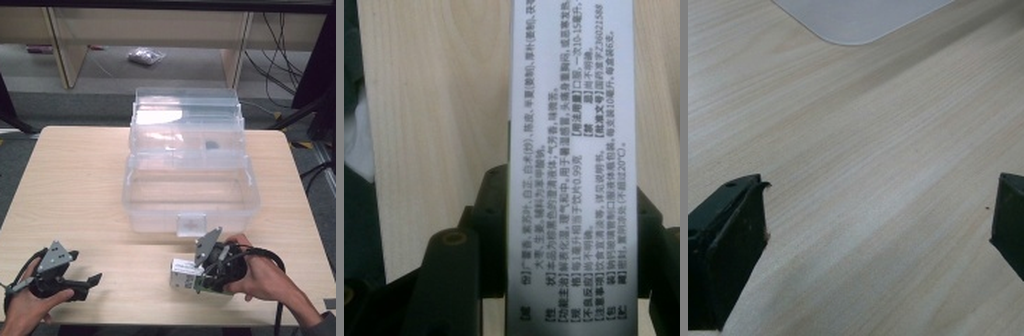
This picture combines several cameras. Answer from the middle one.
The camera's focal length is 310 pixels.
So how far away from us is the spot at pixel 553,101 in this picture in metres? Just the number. 0.071
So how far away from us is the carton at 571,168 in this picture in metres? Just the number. 0.071
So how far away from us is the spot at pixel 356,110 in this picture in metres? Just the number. 0.227
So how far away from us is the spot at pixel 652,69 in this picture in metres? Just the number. 0.159
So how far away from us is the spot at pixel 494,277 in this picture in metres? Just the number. 0.081
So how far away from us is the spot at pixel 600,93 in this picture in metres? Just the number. 0.071
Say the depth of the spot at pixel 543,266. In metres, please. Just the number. 0.069
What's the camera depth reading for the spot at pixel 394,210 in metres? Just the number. 0.151
